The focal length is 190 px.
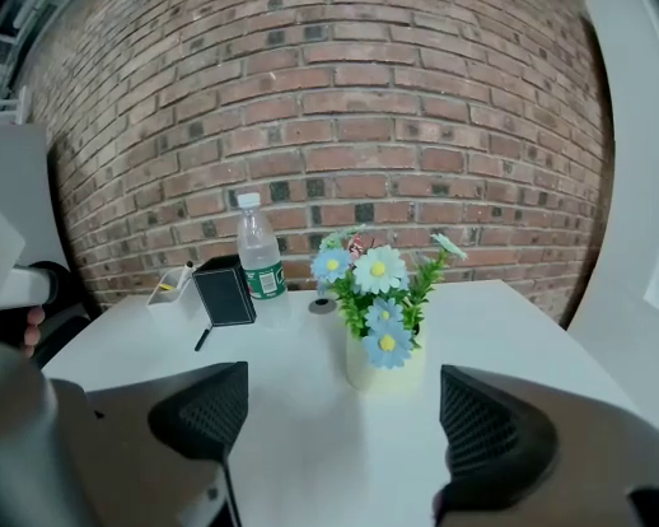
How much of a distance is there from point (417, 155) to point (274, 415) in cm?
50.3

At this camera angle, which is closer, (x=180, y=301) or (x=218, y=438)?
(x=218, y=438)

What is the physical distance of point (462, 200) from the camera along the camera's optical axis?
1.234ft

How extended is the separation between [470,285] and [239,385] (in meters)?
0.506

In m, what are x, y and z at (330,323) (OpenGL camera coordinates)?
(0.000, -0.108, -0.334)

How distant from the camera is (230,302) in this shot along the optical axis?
328 mm

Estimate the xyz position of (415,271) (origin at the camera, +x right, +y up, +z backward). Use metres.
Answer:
(0.212, -0.019, -0.447)

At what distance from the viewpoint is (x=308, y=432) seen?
6.48 inches

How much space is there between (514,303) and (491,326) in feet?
0.415

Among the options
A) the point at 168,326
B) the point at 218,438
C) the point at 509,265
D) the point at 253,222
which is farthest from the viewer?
the point at 509,265

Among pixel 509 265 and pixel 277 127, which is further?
pixel 509 265

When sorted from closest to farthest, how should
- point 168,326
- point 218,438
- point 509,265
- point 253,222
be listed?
point 218,438, point 253,222, point 168,326, point 509,265

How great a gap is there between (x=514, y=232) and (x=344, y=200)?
18.47 inches

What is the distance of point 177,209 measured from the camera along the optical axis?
414 millimetres

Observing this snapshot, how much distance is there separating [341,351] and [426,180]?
14.97 inches

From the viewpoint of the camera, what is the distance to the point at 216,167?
1.243 feet

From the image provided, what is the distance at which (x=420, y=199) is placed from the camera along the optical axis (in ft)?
1.262

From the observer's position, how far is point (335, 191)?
392 millimetres

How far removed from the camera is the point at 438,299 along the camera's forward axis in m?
0.368

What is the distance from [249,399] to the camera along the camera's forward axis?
0.205 m

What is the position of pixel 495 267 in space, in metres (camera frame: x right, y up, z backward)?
(0.463, -0.006, -0.429)

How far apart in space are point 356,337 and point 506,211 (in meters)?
0.511
